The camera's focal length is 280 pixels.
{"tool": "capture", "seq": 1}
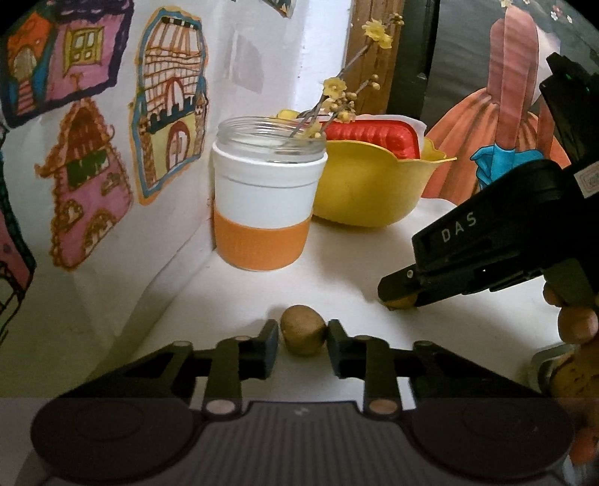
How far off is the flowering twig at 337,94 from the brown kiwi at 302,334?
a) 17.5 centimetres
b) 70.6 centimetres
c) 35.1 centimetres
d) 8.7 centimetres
a

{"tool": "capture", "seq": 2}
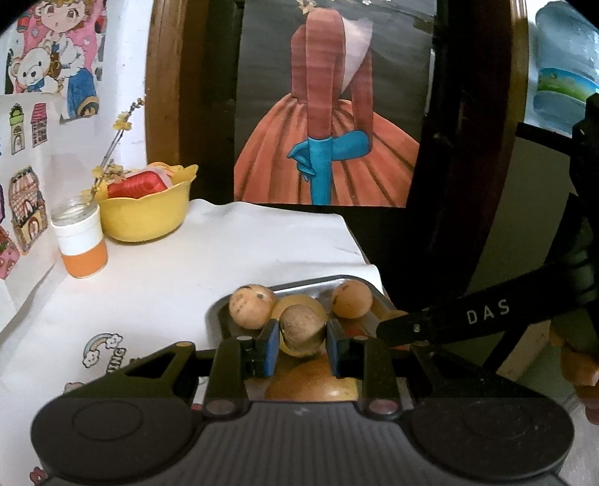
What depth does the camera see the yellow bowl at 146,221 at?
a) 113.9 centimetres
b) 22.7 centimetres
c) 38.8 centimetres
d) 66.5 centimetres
c

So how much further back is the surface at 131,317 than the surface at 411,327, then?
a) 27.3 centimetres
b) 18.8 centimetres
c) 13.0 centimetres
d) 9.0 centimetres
c

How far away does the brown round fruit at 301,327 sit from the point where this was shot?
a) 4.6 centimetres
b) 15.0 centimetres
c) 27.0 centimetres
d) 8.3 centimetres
b

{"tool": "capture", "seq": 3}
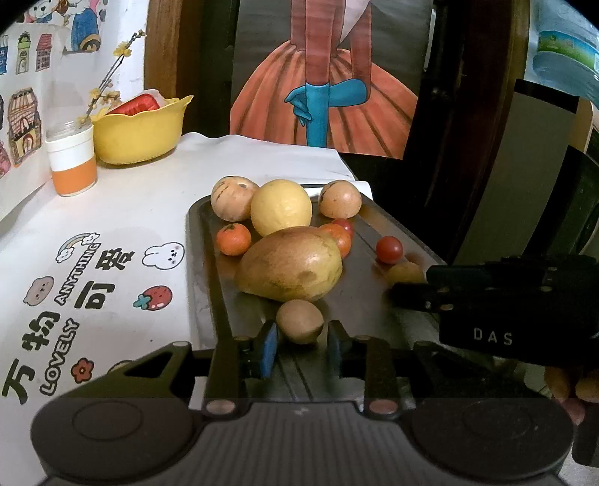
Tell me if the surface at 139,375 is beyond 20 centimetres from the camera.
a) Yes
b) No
b

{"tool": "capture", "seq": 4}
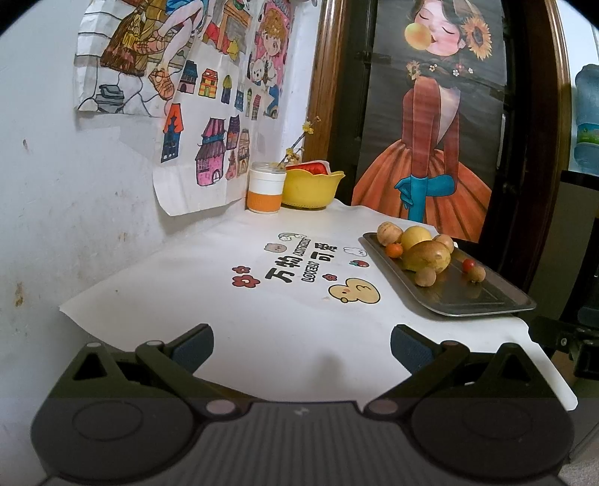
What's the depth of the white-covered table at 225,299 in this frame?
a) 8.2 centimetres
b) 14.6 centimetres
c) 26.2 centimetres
c

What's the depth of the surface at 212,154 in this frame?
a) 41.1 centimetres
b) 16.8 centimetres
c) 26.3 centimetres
a

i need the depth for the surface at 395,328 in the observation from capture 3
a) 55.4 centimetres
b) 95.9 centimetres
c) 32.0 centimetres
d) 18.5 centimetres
d

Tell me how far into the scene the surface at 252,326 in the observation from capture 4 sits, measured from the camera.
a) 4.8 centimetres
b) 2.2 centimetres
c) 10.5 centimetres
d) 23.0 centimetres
d

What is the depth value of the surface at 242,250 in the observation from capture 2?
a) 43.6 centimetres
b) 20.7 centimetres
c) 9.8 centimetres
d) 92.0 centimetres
a

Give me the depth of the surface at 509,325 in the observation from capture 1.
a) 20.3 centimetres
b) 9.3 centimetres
a

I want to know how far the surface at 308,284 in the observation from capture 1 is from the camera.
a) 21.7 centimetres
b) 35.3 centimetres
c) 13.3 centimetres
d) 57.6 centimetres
a

